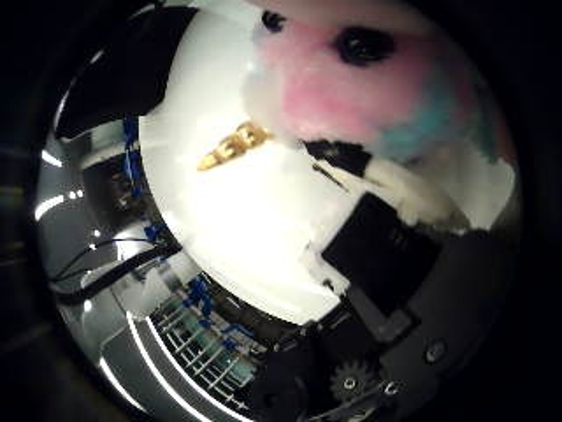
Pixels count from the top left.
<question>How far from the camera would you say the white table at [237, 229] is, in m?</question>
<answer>0.140</answer>
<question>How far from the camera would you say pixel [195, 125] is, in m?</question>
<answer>0.121</answer>
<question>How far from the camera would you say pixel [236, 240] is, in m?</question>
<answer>0.149</answer>
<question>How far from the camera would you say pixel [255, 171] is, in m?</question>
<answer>0.101</answer>
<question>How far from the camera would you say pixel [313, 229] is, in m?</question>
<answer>0.093</answer>
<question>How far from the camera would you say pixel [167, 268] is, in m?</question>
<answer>0.274</answer>
